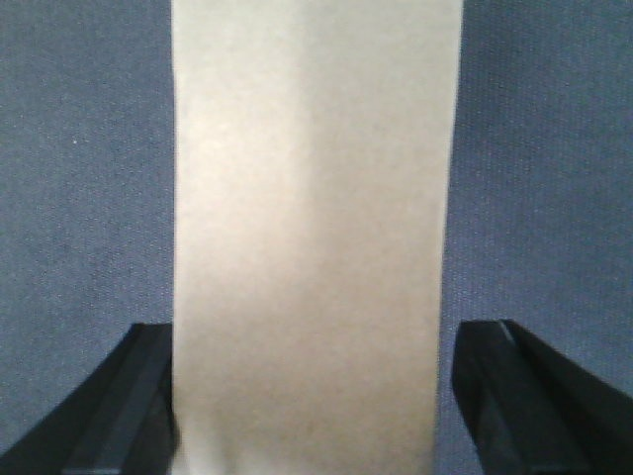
### Work out which of the spot at pixel (619, 99) and the spot at pixel (142, 257) is closer to the camera.
1. the spot at pixel (619, 99)
2. the spot at pixel (142, 257)
1

### Could you estimate how far the spot at pixel (502, 136) is from the camera?
1. 0.466m
2. 0.227m
2

### Are the camera and the spot at pixel (489, 46) separated by more than 0.5m?
1. No
2. Yes
1

### Tell me the distance from the viewpoint to the spot at pixel (631, 267).
1. 0.222m
2. 0.365m
1

### Looking at this photo, what's the depth of the spot at pixel (603, 242)?
1. 0.223m
2. 0.120m
3. 0.415m
4. 0.774m
1

### how far between the spot at pixel (502, 136) and the spot at pixel (619, 99)
1. 0.050m
2. 0.026m
1

### what is distance of the spot at pixel (627, 378) to the camera
1. 0.226m
2. 0.132m
3. 0.077m
1

